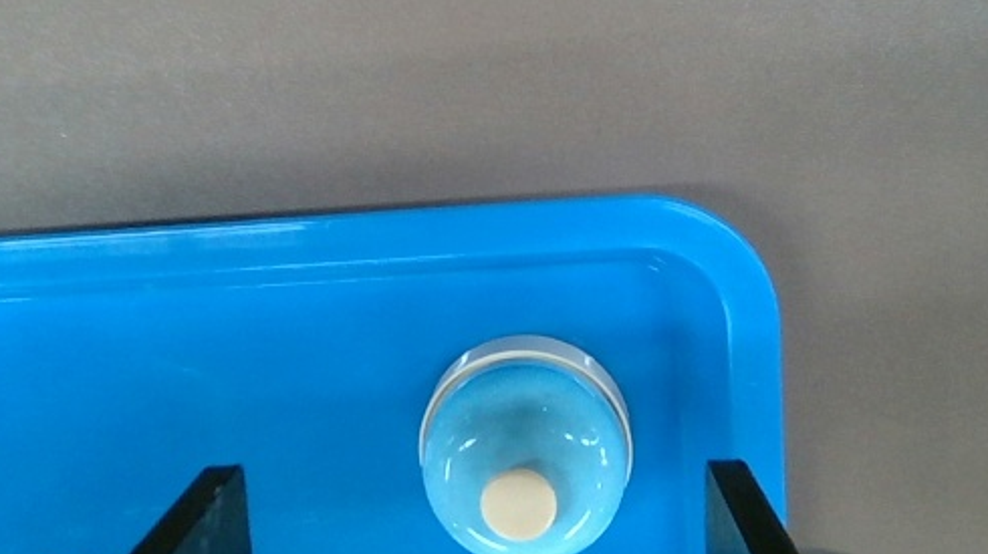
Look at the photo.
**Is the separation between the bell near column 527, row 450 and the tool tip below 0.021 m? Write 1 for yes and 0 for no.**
0

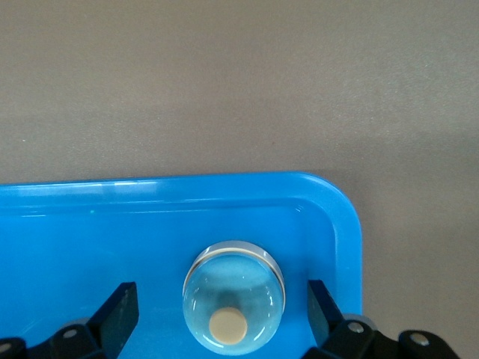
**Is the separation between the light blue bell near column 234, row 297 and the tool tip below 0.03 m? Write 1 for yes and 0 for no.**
1

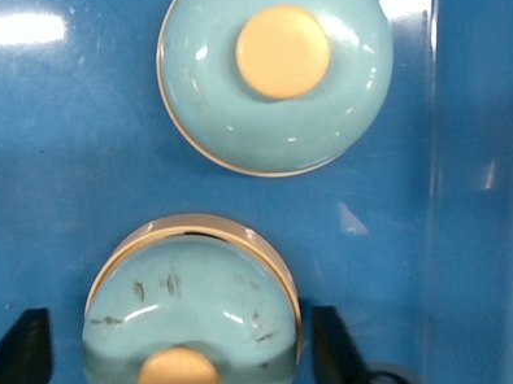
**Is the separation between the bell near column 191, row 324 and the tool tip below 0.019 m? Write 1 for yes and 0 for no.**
0

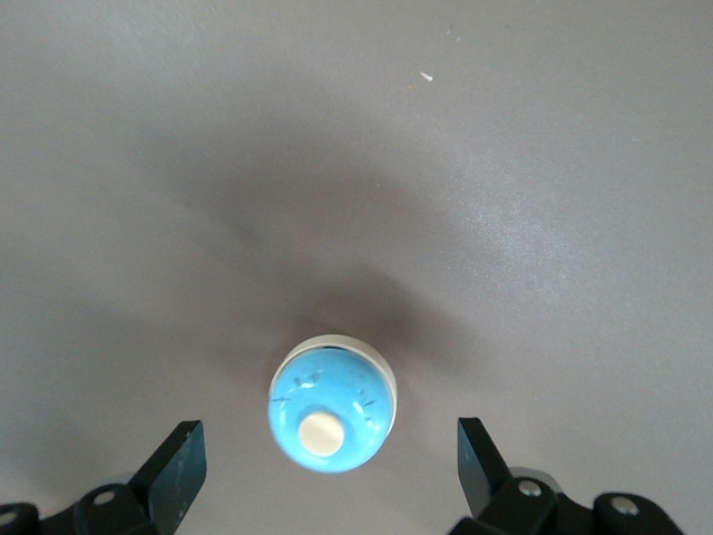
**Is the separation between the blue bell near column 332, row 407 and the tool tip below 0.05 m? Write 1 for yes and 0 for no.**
1

